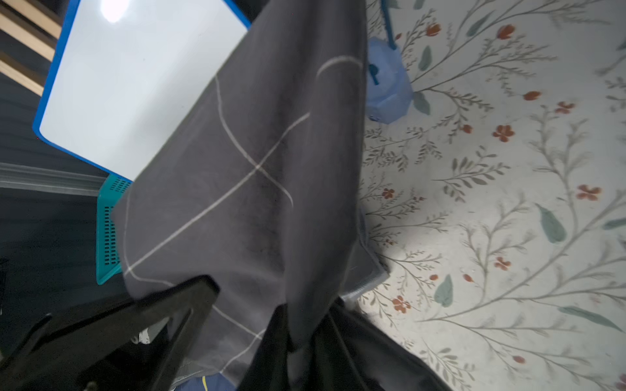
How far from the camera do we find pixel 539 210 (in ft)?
0.69

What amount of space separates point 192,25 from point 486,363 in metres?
0.40

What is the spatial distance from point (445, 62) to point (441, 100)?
0.151 feet

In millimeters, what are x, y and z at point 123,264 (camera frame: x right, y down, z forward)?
(-102, 37, 122)

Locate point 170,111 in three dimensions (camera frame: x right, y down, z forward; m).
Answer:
(-0.154, -0.087, 0.249)

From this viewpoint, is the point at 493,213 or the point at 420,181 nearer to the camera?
the point at 493,213

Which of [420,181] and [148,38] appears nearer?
[148,38]

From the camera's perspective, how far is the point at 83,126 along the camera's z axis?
258 millimetres

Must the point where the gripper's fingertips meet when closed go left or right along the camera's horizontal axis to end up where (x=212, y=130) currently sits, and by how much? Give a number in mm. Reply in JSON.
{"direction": "left", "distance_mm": 39}

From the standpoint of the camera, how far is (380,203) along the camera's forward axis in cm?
29.4

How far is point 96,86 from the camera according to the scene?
225mm

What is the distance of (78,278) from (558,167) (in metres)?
0.99

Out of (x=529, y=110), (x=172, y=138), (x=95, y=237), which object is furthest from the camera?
(x=95, y=237)

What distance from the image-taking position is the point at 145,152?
29.1cm

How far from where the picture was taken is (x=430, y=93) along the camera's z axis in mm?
276

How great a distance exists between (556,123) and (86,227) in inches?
39.98

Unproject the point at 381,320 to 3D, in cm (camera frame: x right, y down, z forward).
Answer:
(9.5, 14.9, 27.5)

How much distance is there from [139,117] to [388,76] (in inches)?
11.03

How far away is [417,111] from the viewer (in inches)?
11.12

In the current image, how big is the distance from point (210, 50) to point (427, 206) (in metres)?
0.28

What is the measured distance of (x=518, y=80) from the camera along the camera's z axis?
230 mm

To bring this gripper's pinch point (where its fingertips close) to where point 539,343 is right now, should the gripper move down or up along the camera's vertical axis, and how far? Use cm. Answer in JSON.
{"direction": "down", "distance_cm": 7.7}

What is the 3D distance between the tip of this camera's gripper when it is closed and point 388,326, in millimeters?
227

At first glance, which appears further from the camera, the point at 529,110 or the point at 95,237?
the point at 95,237

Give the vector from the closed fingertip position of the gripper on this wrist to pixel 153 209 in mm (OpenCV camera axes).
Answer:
(-78, -43, 16)

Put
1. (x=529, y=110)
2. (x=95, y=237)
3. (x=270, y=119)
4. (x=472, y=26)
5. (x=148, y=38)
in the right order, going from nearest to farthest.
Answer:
1. (x=270, y=119)
2. (x=148, y=38)
3. (x=529, y=110)
4. (x=472, y=26)
5. (x=95, y=237)

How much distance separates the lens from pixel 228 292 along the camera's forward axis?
0.13m
